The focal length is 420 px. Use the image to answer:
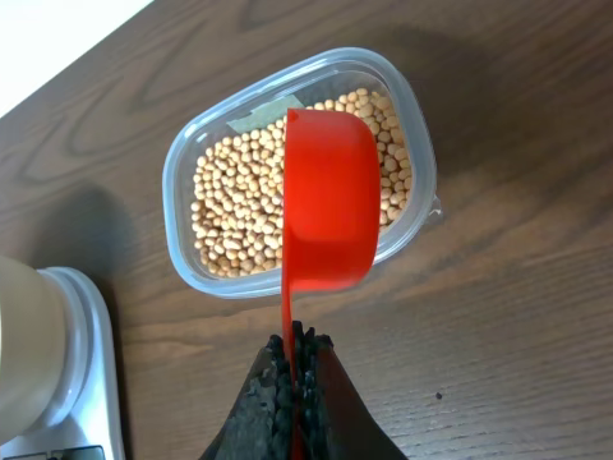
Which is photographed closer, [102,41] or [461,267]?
[461,267]

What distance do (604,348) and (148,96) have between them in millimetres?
397

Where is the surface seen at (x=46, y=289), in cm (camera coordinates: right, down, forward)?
(-21.3, 4.9, 32.6)

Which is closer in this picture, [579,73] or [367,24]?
[579,73]

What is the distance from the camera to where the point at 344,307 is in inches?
10.75

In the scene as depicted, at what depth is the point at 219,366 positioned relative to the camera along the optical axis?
1.006ft

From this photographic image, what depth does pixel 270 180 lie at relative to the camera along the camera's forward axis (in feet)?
0.831

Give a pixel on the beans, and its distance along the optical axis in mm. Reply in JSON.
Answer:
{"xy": [230, 205], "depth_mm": 258}

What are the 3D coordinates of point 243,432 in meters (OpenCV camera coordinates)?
(-0.010, 0.031, 0.063)

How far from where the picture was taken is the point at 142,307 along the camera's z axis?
0.350m

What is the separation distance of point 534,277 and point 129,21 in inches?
17.33

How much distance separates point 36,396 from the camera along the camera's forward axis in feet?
0.974

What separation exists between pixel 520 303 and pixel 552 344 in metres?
0.025

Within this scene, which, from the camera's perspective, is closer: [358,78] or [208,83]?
[358,78]

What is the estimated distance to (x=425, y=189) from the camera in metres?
0.194

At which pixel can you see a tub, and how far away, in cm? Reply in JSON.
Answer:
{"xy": [179, 242], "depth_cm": 25.0}

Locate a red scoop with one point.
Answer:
(328,192)

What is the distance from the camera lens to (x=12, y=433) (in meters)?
0.294

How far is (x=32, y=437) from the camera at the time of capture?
1.157 ft

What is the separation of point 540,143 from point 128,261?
1.078 feet
